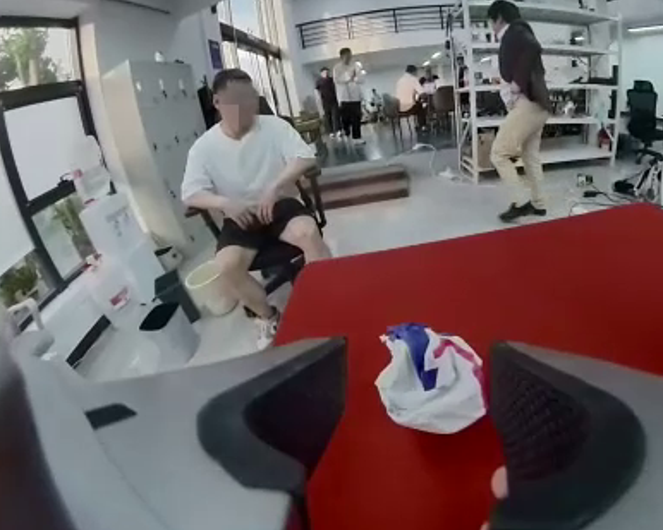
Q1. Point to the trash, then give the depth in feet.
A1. 431,381, 0.4 feet

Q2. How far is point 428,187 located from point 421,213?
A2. 1.9 feet

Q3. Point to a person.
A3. 251,198

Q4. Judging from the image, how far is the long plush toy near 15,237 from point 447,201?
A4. Not in the image

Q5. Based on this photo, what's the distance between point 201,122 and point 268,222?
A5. 7.4 feet

